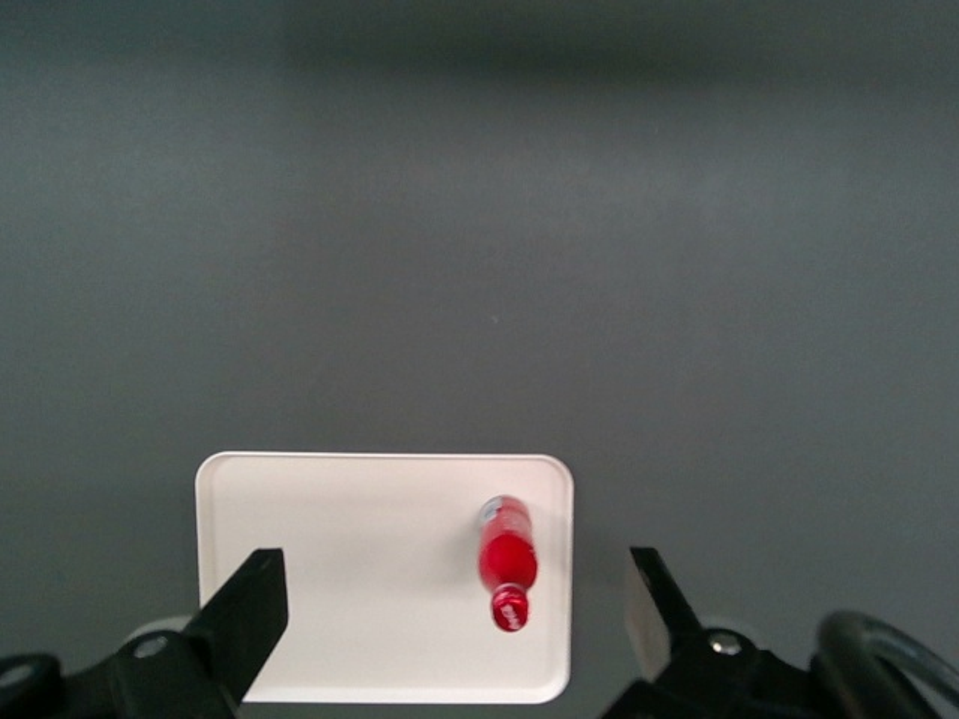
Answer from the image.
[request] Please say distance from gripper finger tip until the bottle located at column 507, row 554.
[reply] Approx. 32.8 cm
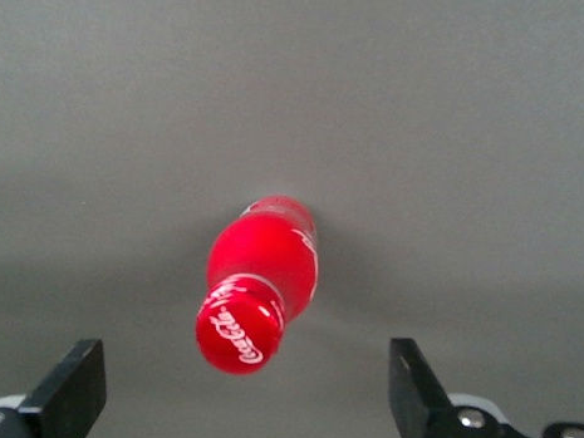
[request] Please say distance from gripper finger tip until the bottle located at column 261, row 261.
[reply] Approx. 4.0 cm
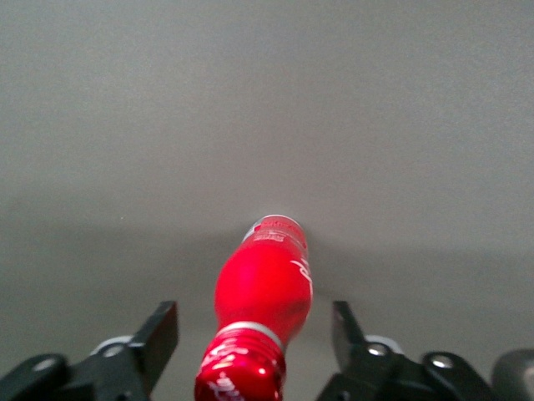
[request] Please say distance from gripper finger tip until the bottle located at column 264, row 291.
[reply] Approx. 2.5 cm
